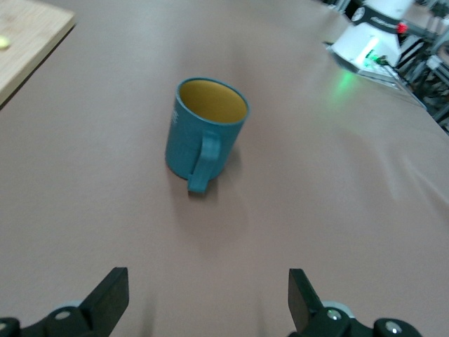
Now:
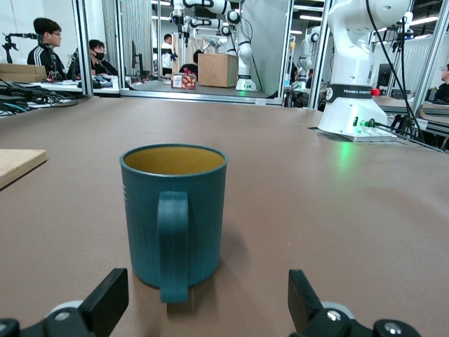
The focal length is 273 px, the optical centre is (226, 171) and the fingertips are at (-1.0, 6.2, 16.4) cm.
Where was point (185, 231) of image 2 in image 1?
[216, 160]
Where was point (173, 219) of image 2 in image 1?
[211, 153]
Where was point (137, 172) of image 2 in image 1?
[190, 112]
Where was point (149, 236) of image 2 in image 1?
[187, 150]
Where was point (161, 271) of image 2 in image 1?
[192, 172]
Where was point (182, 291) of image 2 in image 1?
[203, 187]
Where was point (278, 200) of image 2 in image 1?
[272, 124]
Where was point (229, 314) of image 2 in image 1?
[224, 203]
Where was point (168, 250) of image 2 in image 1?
[201, 165]
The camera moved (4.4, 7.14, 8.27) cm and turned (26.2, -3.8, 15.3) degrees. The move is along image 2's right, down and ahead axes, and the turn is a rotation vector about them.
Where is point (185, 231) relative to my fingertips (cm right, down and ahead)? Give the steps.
Same point in image 1: (216, 160)
Lens distortion: small
Without the rotation = (216, 160) rotated by (-26.2, 3.8, -15.3) degrees = (249, 291)
Disparity in x = 249 - 185 = 64 px
Pixels from centre = 249 - 226 = 23 px
Depth = (focal length * move right - pixels from centre * move ahead) / disparity = (273 * 4.4 - 23 * 8.27) / 64 = (1201.2 - 190.21) / 64 = 1010.99 / 64 = 15.8 cm
Right of the camera = (x - centre x) * depth / focal length = (185 - 226) * 15.8 / 273 = -2.4 cm
Down from the camera = (y - centre y) * depth / focal length = (231 - 171) * 15.8 / 273 = 3.5 cm
Offset = (right, down, depth) - fingertips = (-2.4, 3.5, 15.8) - (-1.0, 6.2, 16.4) = (-1.4, -2.7, -0.6) cm
Between the fingers? no
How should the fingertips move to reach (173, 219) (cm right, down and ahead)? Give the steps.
Same point in image 1: (211, 153)
Lens distortion: small
Without the rotation = (211, 153) rotated by (-26.2, 3.8, -15.3) degrees = (242, 285)
Disparity in x = 242 - 173 = 69 px
Pixels from centre = 242 - 226 = 16 px
Depth = (focal length * move right - pixels from centre * move ahead) / disparity = (273 * 4.4 - 16 * 8.27) / 69 = (1201.2 - 132.32) / 69 = 1068.88 / 69 = 15.5 cm
Right of the camera = (x - centre x) * depth / focal length = (173 - 226) * 15.5 / 273 = -3.0 cm
Down from the camera = (y - centre y) * depth / focal length = (219 - 171) * 15.5 / 273 = 2.7 cm
Offset = (right, down, depth) - fingertips = (-3.0, 2.7, 15.5) - (-1.0, 6.2, 16.4) = (-2.0, -3.5, -0.9) cm
Between the fingers? no
